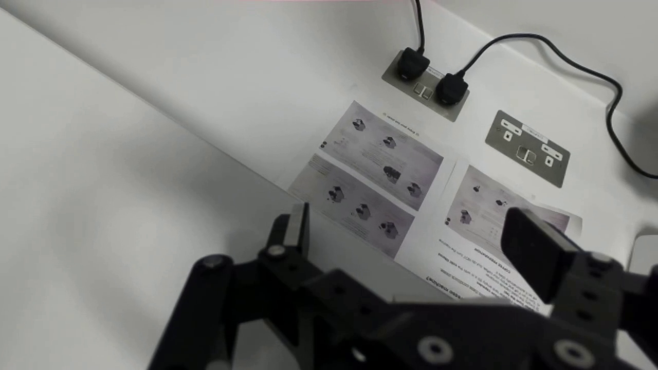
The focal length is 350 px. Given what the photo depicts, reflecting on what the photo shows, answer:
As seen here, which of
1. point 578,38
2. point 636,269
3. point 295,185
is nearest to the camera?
point 295,185

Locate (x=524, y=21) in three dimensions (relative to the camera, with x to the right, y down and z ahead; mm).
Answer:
(371, -301, 651)

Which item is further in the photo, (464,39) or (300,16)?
(464,39)

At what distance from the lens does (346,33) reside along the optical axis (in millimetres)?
623

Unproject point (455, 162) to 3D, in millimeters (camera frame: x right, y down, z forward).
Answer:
(208, -35, 558)

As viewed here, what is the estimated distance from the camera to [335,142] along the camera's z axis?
0.525m

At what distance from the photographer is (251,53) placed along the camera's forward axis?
1.836 feet

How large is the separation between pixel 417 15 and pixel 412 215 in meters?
0.415

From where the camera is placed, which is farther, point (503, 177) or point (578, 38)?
point (578, 38)

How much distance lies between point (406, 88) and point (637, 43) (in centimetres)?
39.2

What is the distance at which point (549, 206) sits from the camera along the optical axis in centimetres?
56.0

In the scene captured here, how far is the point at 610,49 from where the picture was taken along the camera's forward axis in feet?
2.022

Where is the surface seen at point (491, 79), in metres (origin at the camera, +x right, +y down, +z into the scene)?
(0.311, -0.194, 0.651)

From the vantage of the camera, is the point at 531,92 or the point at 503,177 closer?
the point at 503,177

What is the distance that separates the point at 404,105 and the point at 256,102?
0.243 metres

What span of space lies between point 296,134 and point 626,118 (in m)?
0.650

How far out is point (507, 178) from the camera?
56.7 cm

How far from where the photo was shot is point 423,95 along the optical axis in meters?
0.603

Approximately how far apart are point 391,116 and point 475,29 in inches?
12.05

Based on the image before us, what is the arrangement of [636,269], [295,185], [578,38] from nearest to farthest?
[295,185] < [636,269] < [578,38]

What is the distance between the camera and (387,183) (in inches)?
20.27

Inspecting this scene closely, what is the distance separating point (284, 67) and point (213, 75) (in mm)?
111

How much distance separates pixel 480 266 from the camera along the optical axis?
1.604ft
